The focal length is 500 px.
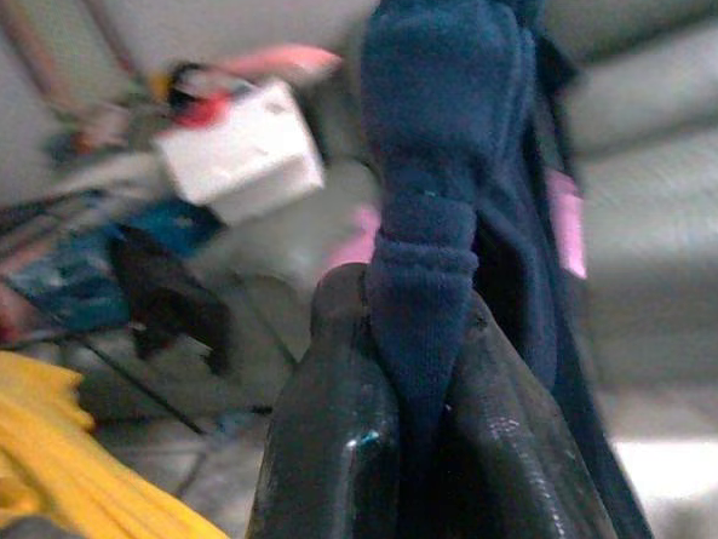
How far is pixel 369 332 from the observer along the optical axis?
0.067 meters

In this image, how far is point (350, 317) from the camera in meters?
0.070

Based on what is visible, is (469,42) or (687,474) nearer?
(469,42)

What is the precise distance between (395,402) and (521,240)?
5.0 centimetres

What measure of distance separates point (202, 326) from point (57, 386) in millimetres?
264

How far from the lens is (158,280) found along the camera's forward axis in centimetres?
89.1

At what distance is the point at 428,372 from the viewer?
6.3 cm

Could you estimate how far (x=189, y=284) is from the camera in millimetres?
921

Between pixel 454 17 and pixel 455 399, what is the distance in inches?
2.13

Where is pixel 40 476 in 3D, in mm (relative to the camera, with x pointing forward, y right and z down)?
(685, -440, 286)

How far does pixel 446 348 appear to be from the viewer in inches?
2.46

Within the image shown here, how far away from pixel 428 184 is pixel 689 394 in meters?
1.143

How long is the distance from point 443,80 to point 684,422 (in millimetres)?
1100

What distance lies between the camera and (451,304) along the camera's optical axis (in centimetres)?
6.2

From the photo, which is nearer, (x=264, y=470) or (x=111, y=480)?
(x=264, y=470)

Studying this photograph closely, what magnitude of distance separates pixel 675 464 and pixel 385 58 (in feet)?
3.431

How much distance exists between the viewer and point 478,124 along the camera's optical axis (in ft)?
0.227

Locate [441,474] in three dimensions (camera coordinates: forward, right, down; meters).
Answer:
(0.064, 0.011, 0.027)

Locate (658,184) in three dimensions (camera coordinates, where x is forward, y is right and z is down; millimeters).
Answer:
(929, 571, -162)

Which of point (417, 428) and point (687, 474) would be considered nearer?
point (417, 428)

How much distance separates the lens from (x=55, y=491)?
0.702 metres
